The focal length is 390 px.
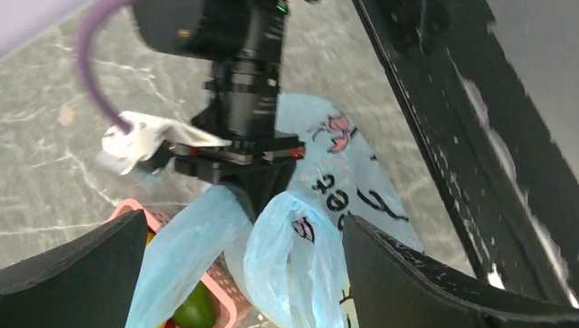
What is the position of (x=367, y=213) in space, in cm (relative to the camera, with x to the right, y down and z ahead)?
(7.9, 5.1, 40.3)

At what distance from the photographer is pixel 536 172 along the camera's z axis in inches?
16.90

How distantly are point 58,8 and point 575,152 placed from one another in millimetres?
839

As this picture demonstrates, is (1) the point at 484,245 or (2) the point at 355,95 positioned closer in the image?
(1) the point at 484,245

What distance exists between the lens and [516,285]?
0.417 meters

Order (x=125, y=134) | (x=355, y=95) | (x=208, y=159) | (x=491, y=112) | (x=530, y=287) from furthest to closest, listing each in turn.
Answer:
(x=355, y=95) > (x=491, y=112) > (x=530, y=287) > (x=208, y=159) > (x=125, y=134)

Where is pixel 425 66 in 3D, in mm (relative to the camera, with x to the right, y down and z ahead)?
(163, -118, 485)

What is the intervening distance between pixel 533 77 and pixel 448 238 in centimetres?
20.1

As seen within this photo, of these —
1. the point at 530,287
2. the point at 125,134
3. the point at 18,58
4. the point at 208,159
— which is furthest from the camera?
the point at 18,58

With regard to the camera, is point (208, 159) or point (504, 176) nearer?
point (208, 159)

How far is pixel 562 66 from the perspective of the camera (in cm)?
44.3

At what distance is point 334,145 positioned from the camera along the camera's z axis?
1.305ft

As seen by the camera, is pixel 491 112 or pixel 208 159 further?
pixel 491 112

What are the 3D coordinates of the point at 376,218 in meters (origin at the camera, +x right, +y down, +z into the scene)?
(0.089, 0.057, 0.405)

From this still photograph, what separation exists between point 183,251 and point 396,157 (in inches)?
11.88

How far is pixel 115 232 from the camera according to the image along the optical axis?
0.114 meters

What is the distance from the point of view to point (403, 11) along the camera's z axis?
1.637 feet

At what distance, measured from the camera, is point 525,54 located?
0.456m

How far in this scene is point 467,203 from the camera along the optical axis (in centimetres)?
44.6

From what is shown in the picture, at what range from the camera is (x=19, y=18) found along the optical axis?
69.9 cm

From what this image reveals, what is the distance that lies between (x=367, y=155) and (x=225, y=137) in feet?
0.653

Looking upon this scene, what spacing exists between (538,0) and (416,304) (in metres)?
0.505

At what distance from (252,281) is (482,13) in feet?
1.358
